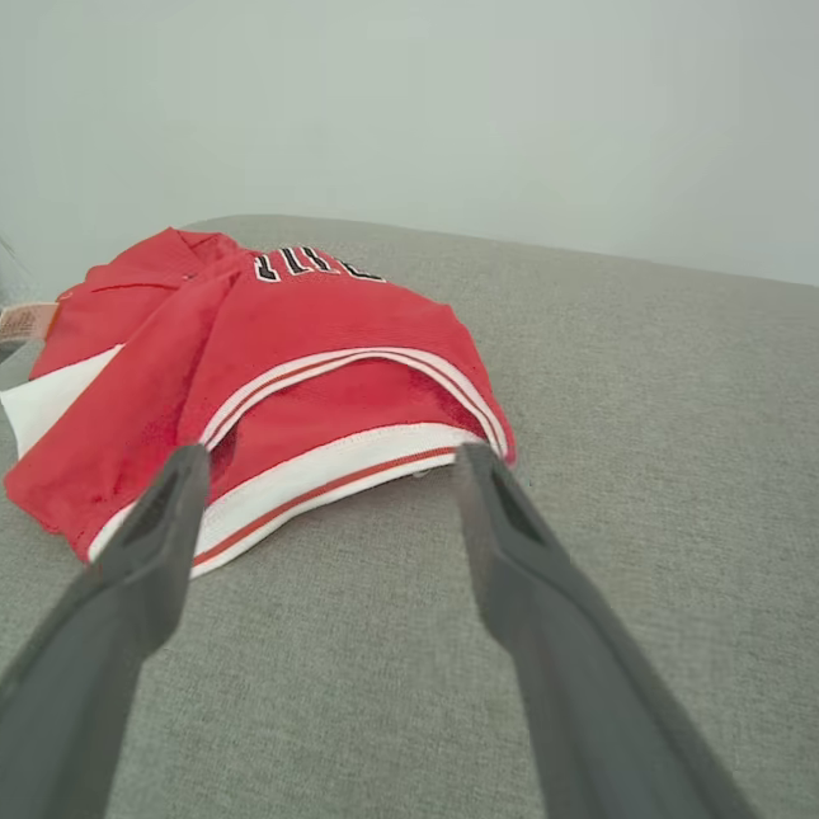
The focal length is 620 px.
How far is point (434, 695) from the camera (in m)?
0.194
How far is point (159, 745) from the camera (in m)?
0.188
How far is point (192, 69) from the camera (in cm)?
61.5
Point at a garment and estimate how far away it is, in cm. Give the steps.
Position in the image: (267, 356)
Endpoints: (17, 462), (445, 307)
Size in the image = √((445 - 17)² + (462 - 307)²) = 455 px
Physical size ≈ 19.4 cm
Depth = focal length · physical size / size in the image = 620 · 19.4 / 455 = 26.4 cm
